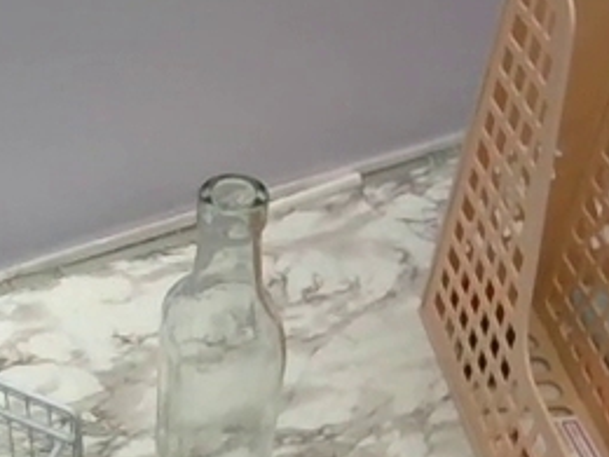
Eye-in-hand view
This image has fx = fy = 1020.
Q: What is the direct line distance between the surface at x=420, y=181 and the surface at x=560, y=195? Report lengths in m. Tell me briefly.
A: The surface at x=420, y=181 and the surface at x=560, y=195 are 0.206m apart.
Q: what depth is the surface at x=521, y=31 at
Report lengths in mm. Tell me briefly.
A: The camera sees the surface at x=521, y=31 at a depth of 649mm.
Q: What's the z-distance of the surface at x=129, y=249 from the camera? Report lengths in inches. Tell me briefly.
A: The surface at x=129, y=249 lies at roughly 32.2in from the camera.
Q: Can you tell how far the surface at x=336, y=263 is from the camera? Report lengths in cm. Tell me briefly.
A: Relative to the camera, the surface at x=336, y=263 sits at a depth of 83.4cm.
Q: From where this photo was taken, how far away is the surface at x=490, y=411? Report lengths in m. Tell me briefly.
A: The surface at x=490, y=411 sits 0.674m from the camera.
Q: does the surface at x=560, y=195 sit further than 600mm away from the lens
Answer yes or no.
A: yes
